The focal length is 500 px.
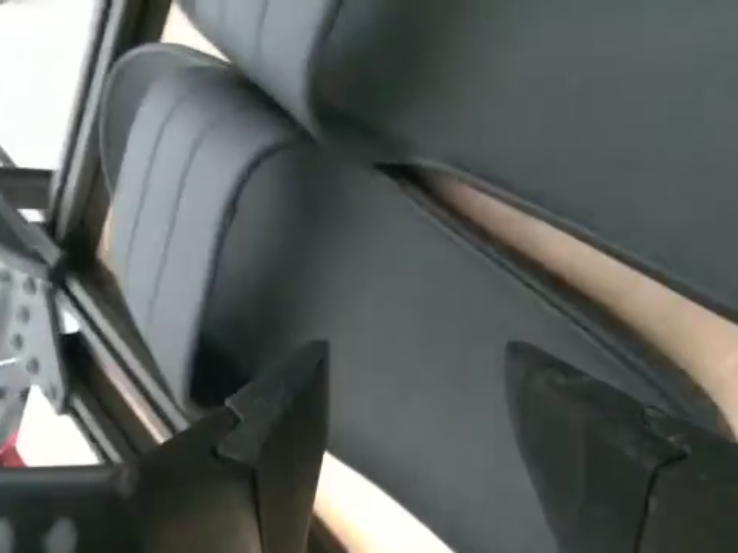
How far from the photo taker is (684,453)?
5.9 centimetres

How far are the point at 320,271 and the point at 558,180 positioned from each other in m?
0.085

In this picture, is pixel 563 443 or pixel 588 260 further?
pixel 588 260

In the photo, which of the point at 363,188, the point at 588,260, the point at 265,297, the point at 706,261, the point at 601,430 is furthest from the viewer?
the point at 265,297

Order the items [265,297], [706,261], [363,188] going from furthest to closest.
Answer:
[265,297], [363,188], [706,261]

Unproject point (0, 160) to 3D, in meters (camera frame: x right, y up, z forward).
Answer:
(-1.600, 0.505, 2.171)

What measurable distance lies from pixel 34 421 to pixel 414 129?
342mm

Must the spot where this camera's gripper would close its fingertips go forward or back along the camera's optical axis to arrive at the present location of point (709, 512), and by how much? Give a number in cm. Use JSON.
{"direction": "back", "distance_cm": 5.9}

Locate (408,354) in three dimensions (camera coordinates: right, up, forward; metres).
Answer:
(0.012, -0.024, 0.155)

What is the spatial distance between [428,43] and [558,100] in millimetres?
35

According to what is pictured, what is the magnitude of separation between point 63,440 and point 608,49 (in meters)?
0.349

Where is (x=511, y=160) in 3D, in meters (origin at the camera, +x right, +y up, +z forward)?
(0.034, 0.027, 0.118)

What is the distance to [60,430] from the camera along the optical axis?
0.309 metres

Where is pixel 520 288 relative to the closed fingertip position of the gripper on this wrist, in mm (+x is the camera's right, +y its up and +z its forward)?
(28, 17, 22)

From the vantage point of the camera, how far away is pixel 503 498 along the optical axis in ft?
0.470

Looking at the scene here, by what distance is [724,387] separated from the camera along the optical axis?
0.381ft

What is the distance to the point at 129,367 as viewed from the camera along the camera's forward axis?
0.763ft

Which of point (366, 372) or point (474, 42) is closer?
point (474, 42)

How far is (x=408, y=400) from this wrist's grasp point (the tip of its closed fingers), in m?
0.052

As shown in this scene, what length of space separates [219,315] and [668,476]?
0.562 feet

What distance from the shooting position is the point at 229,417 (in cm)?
7.0

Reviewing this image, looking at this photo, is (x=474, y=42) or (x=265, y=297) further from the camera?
(x=265, y=297)

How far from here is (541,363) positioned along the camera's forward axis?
0.092 metres

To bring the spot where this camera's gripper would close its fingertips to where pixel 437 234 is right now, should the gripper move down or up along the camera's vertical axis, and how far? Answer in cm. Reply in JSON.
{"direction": "up", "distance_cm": 3.2}

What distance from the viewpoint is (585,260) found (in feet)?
0.426

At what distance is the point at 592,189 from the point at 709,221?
0.076ft

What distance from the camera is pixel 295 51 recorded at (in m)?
0.113
